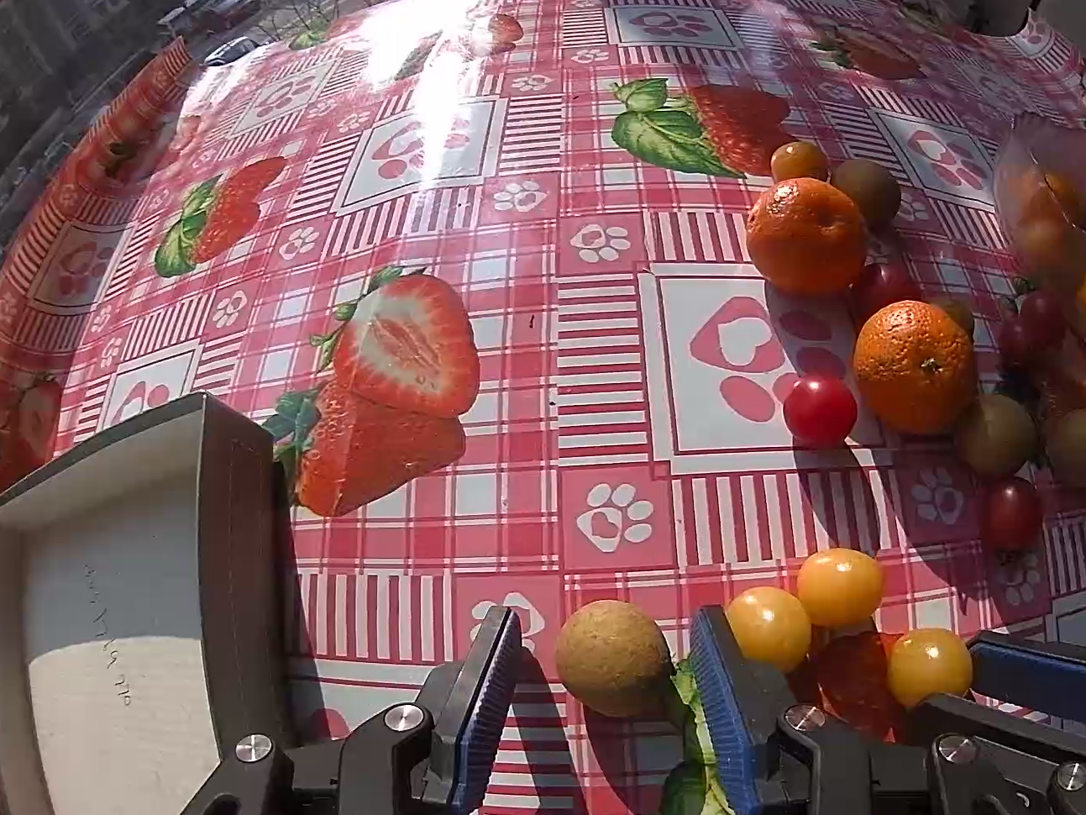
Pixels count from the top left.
A gripper closing on the brown fruit needs an opening of about 2.5 centimetres.
The picture puts the tray at a depth of 11.8 centimetres.
The Euclidean distance from the tray at [243, 550] to the brown fruit at [612, 659] measures 10.4 centimetres.
